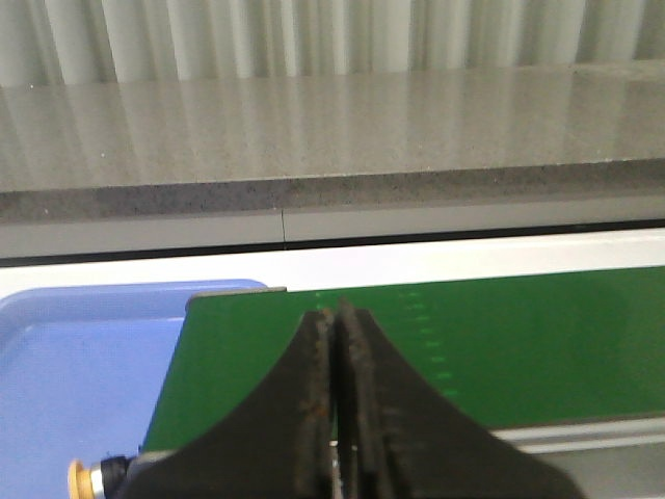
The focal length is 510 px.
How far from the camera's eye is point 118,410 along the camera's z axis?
38.8cm

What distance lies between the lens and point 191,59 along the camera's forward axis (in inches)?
41.21

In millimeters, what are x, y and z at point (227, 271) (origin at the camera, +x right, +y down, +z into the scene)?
(-118, 51, 566)

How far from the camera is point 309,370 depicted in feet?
0.293

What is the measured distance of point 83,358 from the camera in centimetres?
44.3

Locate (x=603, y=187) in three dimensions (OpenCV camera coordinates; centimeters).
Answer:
(31.2, -4.5, 59.4)

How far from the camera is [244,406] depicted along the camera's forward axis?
7.7 cm

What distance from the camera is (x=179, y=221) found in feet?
1.921

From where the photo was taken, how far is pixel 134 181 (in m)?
0.566

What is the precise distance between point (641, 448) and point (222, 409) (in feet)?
0.809

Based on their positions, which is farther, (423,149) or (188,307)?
(423,149)

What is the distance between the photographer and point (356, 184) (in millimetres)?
572

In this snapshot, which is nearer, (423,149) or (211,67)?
(423,149)

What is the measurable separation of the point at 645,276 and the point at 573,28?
2.505ft

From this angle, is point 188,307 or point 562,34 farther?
point 562,34

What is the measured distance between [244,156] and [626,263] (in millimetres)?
446
